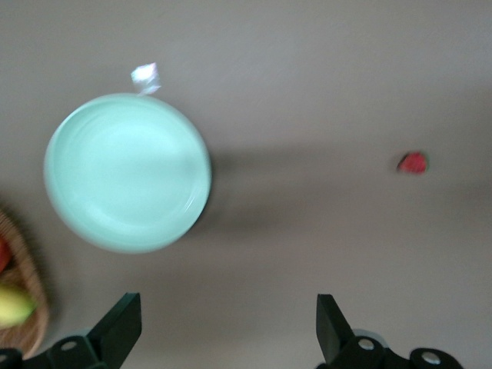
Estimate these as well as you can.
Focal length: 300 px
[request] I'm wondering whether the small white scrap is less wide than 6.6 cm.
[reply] yes
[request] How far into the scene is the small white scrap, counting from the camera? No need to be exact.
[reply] It's roughly 36 cm from the lens.
